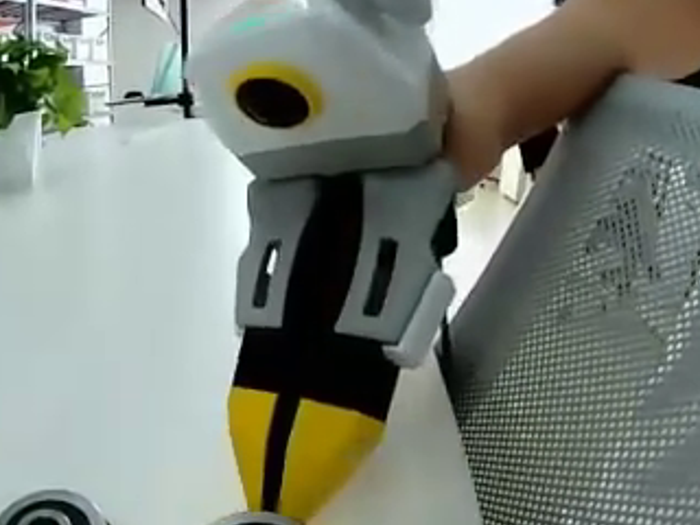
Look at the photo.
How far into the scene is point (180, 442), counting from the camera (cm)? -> 16.9 cm
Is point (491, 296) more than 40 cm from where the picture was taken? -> no
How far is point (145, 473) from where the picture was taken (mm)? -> 150 mm
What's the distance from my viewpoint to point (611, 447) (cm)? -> 14.1 cm
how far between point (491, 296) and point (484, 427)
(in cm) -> 7.6 cm
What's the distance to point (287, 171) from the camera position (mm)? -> 168 mm
